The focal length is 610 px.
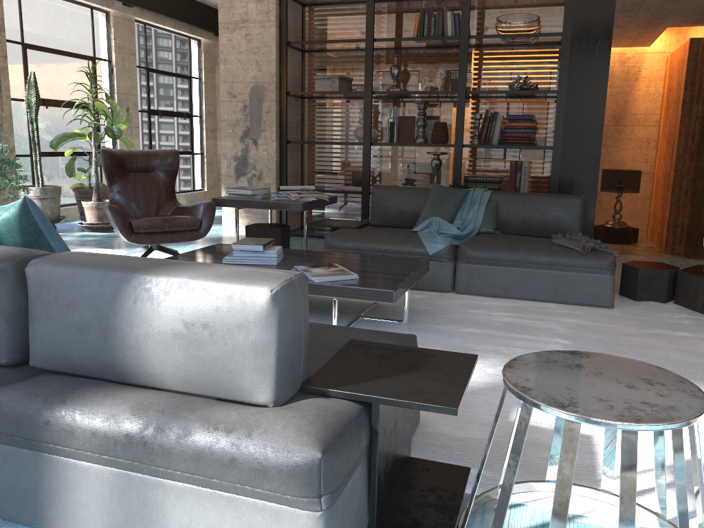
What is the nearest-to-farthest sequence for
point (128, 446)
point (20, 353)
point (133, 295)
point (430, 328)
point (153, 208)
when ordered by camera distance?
point (128, 446)
point (133, 295)
point (20, 353)
point (430, 328)
point (153, 208)

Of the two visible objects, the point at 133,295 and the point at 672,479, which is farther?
the point at 672,479

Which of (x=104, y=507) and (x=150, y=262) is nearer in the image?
(x=104, y=507)

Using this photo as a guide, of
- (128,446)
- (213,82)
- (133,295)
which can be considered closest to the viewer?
(128,446)

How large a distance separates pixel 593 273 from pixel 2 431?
346 centimetres

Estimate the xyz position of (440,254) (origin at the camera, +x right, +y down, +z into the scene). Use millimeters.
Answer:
(617, -65, 4260)

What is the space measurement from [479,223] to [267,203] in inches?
64.7

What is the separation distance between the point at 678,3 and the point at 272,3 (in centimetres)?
468

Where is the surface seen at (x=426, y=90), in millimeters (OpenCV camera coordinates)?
(810, -1885, 6619)

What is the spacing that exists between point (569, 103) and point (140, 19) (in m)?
6.19

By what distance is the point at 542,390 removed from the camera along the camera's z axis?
1.38m

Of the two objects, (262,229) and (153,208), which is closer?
(262,229)

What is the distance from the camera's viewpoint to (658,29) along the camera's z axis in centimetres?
858

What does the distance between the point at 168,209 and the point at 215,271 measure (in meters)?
3.91

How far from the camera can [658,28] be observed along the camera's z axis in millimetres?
8539

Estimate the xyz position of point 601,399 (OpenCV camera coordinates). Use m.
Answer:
(0.55, 0.30, 1.34)

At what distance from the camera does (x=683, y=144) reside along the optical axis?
866cm

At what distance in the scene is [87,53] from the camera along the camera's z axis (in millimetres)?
7864

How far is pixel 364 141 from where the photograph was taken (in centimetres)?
630

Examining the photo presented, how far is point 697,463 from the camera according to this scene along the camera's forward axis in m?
1.45

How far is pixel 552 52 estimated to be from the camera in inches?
243

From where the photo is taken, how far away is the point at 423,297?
4172 millimetres

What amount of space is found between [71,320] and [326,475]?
2.67 feet
